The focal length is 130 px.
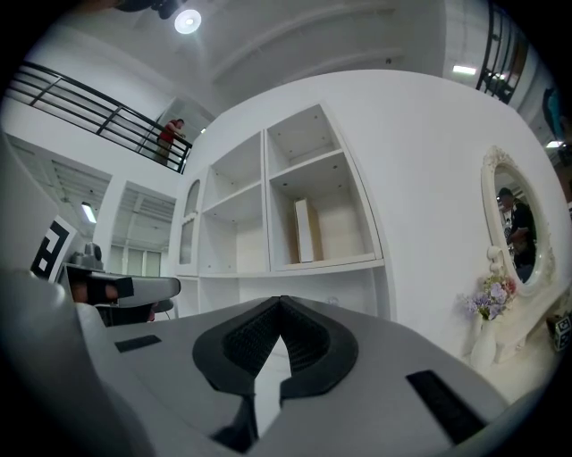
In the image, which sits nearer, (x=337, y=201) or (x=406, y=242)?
(x=406, y=242)

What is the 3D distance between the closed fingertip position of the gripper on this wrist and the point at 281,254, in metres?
0.31

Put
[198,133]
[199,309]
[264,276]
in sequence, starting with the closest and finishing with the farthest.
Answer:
[264,276]
[199,309]
[198,133]

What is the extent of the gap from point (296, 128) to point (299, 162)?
191mm

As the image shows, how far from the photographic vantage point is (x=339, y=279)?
491mm

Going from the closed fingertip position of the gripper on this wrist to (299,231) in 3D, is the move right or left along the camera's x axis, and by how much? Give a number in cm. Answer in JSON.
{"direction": "right", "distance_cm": 5.7}

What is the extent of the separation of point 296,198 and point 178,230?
2.489 ft

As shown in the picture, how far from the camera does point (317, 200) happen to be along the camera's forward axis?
60.1 cm

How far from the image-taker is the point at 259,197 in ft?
1.83

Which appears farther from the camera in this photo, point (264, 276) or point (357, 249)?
point (357, 249)

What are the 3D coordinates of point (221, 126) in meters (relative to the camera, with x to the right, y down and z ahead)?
(-0.908, -1.460, 1.556)

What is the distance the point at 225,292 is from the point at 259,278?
19.9 centimetres

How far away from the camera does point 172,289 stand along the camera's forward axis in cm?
13.2

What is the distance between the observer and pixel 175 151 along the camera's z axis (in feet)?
6.47

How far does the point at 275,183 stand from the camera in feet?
1.55

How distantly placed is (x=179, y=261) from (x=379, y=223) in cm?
92.7

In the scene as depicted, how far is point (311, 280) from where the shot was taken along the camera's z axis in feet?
1.77

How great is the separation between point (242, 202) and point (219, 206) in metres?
0.12

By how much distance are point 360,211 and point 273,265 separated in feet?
0.97

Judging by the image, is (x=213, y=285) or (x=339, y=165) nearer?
(x=339, y=165)

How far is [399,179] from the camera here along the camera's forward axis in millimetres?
454

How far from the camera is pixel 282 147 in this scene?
65.0 centimetres

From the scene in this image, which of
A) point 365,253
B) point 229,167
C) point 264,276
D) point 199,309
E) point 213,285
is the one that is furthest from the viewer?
point 229,167

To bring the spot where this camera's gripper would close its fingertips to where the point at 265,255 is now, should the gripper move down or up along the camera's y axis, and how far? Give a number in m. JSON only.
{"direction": "down", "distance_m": 0.028}

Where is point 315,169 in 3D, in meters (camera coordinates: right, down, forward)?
(0.098, -0.192, 0.413)

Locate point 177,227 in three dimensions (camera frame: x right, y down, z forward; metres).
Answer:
(-1.297, -0.013, 1.383)

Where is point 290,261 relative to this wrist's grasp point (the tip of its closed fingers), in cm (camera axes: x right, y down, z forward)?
(2.5, 5.9, 34.4)
